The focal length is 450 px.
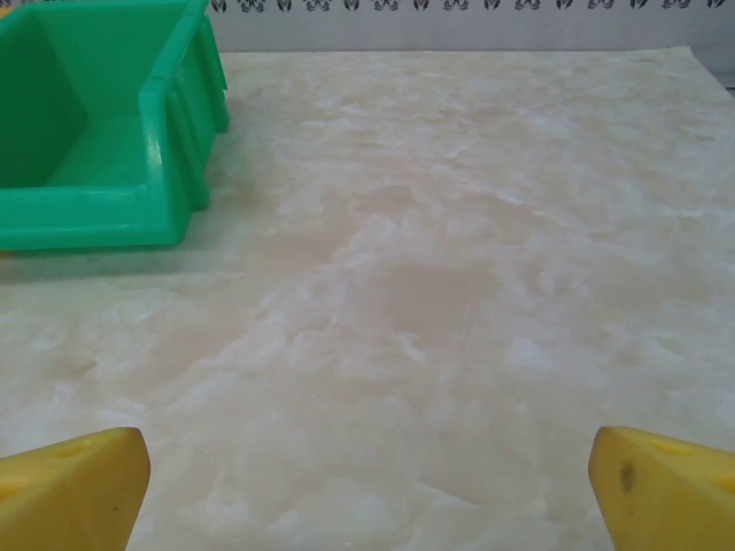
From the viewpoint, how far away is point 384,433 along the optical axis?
0.572ft

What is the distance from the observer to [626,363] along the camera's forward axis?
0.19 m

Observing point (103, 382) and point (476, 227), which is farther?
point (476, 227)

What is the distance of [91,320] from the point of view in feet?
0.70

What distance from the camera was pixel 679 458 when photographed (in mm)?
75

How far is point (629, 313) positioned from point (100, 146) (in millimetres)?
344

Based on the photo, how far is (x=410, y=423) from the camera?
6.96 inches

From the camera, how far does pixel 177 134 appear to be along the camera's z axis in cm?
22.4

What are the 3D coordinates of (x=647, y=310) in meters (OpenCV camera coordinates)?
(0.131, 0.014, 0.209)

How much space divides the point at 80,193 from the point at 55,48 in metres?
0.17

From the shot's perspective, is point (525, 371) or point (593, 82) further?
point (593, 82)

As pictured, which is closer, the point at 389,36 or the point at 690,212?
the point at 690,212

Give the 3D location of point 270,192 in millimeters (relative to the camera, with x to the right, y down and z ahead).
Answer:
(-60, -54, 278)

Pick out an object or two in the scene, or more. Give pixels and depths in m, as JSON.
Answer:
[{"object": "green bin", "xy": [103, 126], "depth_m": 0.330}]

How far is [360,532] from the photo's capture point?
151mm

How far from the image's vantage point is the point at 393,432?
0.17 metres

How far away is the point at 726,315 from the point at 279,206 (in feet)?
0.77

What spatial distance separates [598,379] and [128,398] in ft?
0.64
